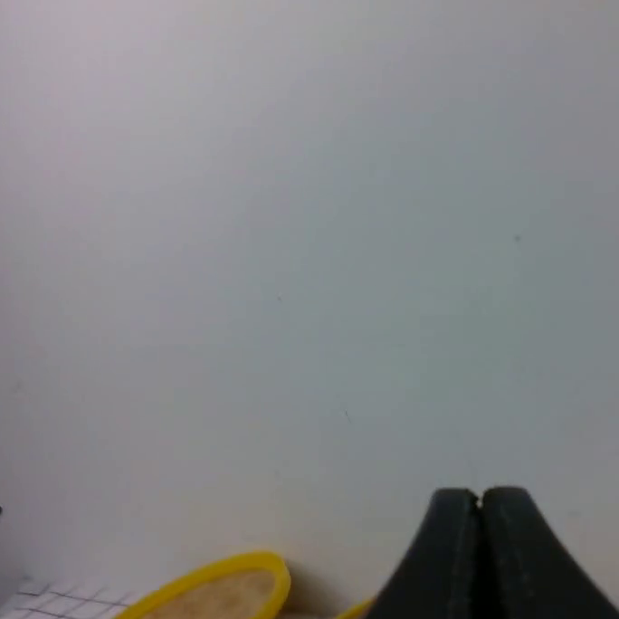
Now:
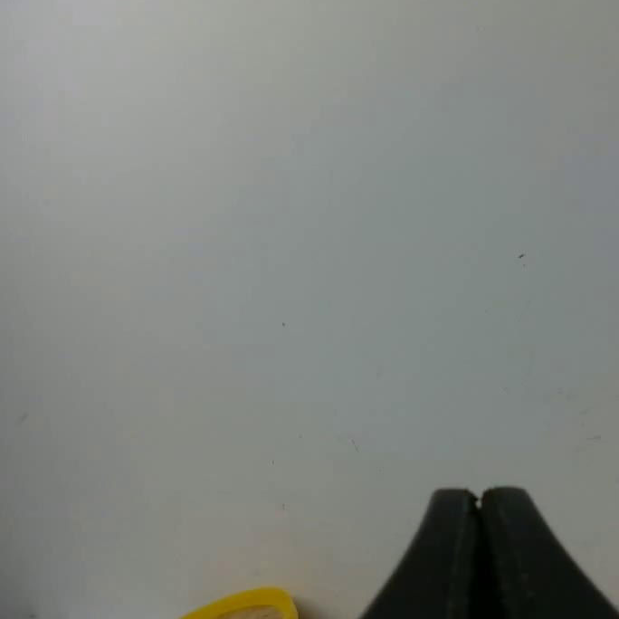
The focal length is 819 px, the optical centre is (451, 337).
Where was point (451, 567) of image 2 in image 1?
on the gripper
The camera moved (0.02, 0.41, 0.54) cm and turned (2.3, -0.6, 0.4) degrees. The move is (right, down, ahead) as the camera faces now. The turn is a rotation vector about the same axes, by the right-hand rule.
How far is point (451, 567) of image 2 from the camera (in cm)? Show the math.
In image 1: it moves with the camera, so can't triangulate
Depth by eye ~ 9.1 cm
